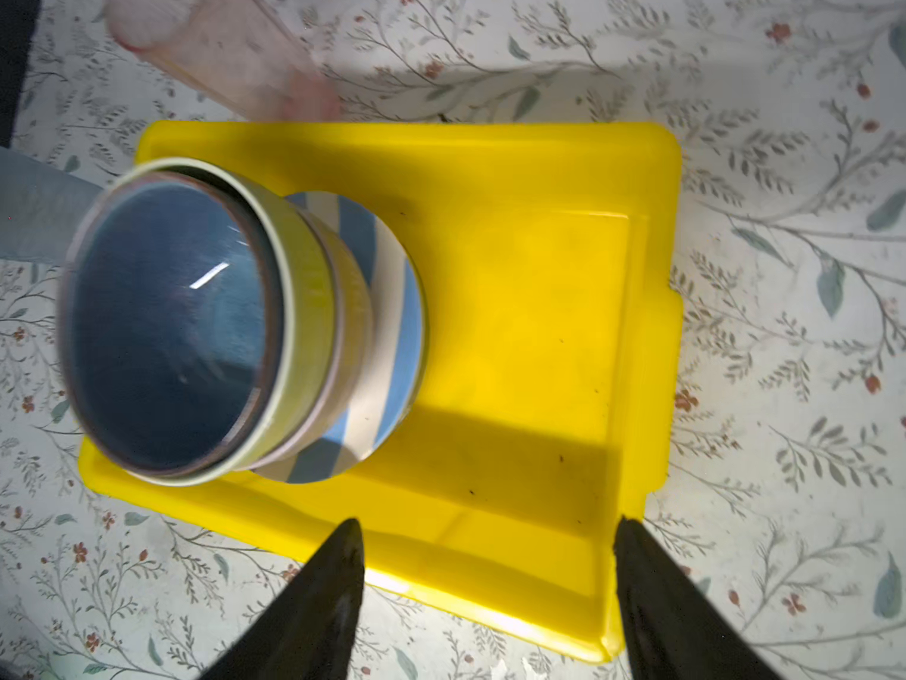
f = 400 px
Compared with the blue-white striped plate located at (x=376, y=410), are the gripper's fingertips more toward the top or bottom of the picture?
bottom

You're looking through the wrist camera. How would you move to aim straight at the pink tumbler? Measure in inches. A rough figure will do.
7in to the left, then 5in up

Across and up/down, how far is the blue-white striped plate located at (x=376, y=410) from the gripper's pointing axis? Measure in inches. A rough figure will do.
3in to the left, then 4in down

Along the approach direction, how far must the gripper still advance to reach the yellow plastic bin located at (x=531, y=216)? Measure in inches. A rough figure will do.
roughly 10in

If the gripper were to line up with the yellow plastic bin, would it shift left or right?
right

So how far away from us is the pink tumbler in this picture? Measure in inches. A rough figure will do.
roughly 10in

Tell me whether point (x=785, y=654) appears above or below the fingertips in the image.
below

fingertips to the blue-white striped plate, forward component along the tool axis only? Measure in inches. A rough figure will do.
roughly 6in

